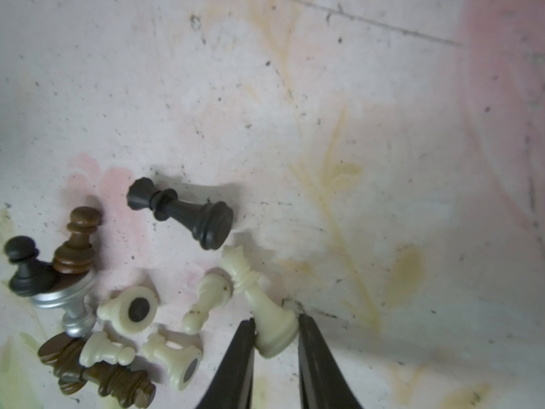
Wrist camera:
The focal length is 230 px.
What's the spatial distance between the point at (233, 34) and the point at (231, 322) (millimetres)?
Approximately 114 mm.

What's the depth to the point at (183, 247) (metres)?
Approximately 0.107 m.

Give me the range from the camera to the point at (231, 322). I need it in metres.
Approximately 0.112 m.

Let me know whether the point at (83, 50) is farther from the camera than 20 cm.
No.

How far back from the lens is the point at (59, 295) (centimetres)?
Approximately 10.4 cm.

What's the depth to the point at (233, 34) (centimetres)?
Approximately 7.9 cm.

